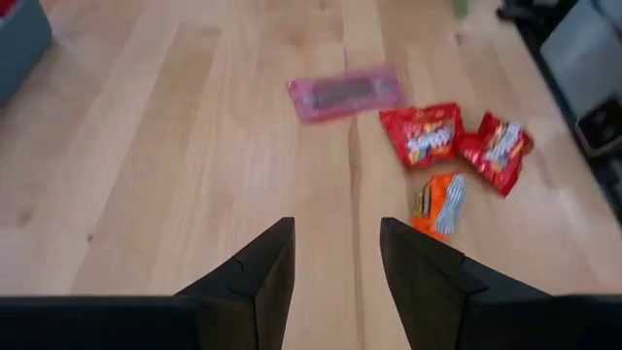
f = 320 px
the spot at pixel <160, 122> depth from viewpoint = 27.8 centimeters
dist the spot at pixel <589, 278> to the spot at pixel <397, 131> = 18.7 centimeters
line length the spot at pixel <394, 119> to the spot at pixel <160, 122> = 21.3 centimeters
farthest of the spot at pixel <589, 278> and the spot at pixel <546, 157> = The spot at pixel <546, 157>
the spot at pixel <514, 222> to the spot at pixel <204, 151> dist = 26.5 centimeters
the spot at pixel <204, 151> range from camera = 26.7 centimeters
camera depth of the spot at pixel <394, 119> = 29.9 centimeters
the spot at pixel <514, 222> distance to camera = 25.8 centimeters
